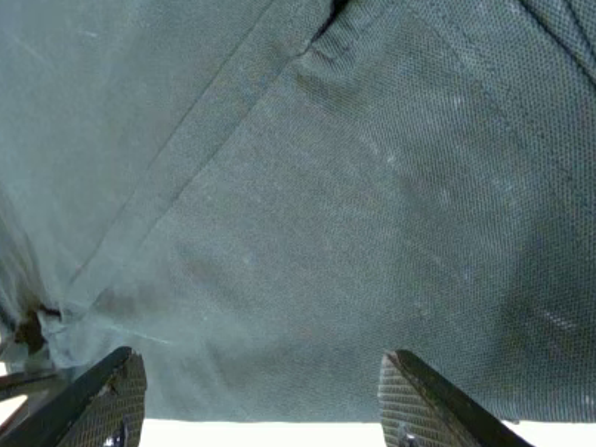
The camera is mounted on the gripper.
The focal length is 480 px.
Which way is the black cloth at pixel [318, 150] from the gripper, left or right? right
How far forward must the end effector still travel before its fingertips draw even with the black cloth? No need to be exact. 9 cm
